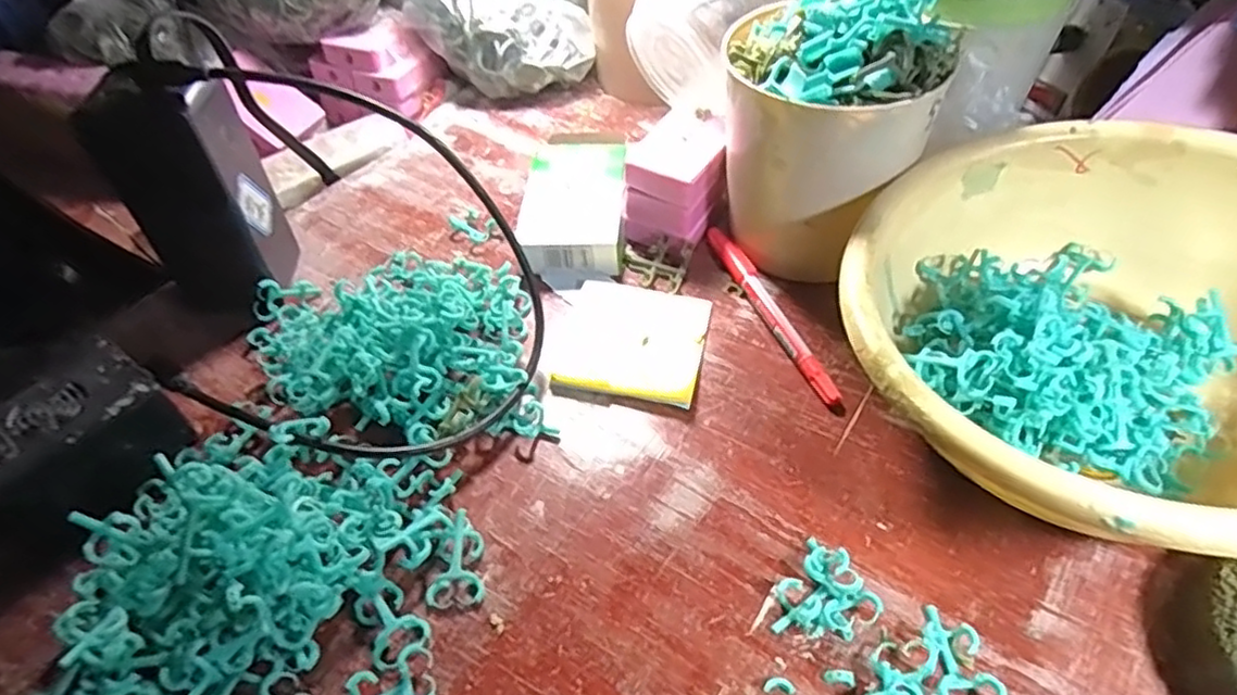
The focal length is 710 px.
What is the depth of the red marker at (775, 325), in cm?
40.3
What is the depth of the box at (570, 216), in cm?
45.3
